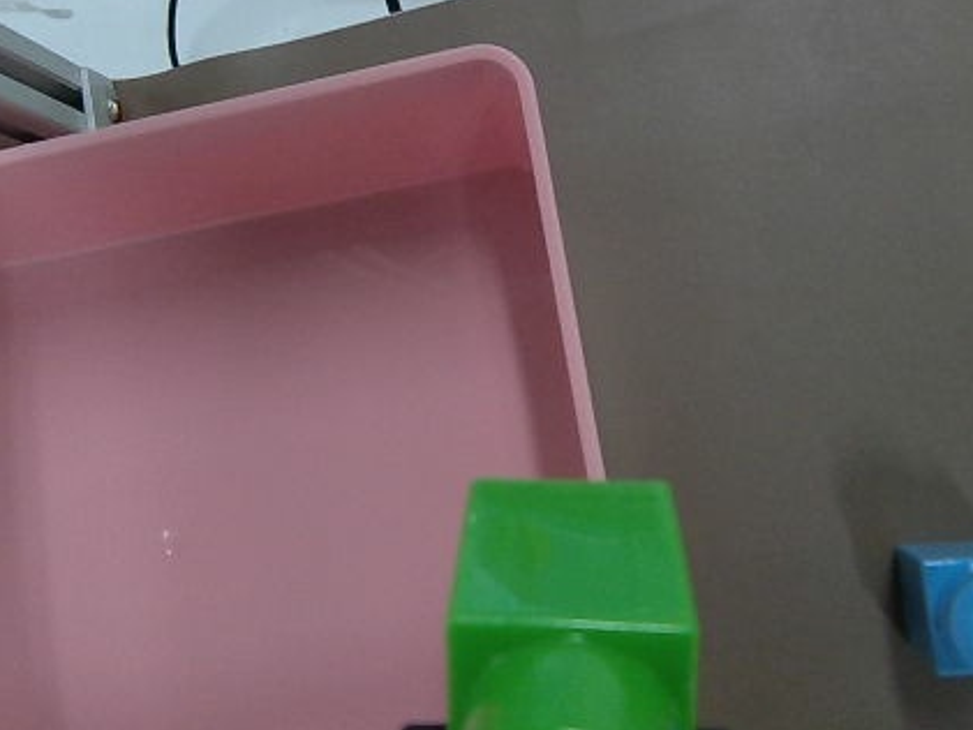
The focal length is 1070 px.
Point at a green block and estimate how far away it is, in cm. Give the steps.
Position in the image: (567, 620)
Edges: (447, 623), (696, 623)
Size in pixels = 696 - 447 = 249 px
Real size ~ 3.0 cm
Distance = focal length * real size / size in pixels = 1070 * 3.0 / 249 = 12.9 cm
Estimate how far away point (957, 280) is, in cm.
34.9
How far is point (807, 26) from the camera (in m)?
0.372
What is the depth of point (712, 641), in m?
0.343
